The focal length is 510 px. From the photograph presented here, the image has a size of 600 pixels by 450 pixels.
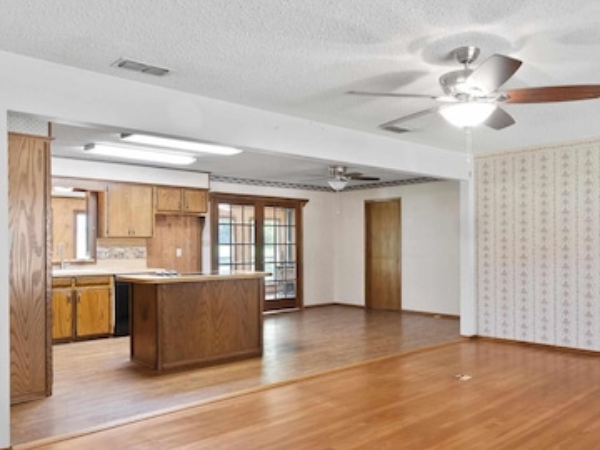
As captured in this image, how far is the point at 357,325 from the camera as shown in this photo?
747cm

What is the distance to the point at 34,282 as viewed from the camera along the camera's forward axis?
176 inches

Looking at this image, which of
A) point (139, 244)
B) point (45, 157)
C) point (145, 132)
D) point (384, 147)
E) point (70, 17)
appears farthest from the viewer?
point (139, 244)

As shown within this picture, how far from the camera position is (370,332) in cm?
689

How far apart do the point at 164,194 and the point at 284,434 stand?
520cm

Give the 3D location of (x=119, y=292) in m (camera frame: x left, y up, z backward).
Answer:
(2.29, -0.89, -7.07)

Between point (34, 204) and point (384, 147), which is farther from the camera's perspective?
point (384, 147)

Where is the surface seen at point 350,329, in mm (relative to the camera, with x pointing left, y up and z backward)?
(-757, -1485, -7193)

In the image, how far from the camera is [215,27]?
9.55ft

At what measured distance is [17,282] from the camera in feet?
14.4

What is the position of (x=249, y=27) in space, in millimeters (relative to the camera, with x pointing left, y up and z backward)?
(254, 1073, -2882)

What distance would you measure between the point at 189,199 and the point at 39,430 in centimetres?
473

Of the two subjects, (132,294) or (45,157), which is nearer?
(45,157)

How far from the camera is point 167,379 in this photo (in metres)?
4.91

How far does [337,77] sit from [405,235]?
558cm

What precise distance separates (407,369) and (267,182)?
16.6 feet

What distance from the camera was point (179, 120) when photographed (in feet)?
13.2

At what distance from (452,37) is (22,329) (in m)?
3.93

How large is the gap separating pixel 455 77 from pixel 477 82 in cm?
35

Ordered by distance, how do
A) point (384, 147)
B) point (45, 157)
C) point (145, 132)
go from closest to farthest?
point (145, 132) < point (45, 157) < point (384, 147)

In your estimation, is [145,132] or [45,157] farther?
[45,157]

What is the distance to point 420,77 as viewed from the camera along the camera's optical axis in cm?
347

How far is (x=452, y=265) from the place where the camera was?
26.3ft
